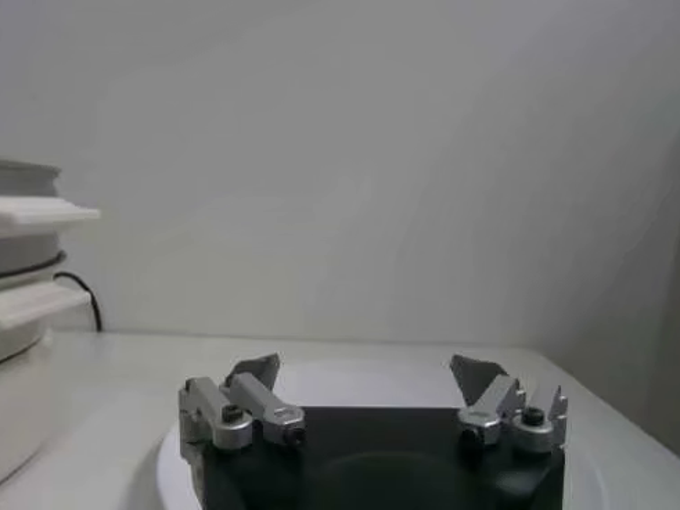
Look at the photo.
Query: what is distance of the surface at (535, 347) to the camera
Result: About 66.8 cm
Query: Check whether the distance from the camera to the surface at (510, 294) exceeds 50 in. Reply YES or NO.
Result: NO
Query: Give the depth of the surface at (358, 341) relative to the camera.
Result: About 66.0 cm
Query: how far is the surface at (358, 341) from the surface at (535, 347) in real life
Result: About 26.4 cm
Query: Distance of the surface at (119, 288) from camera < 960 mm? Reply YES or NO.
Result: YES
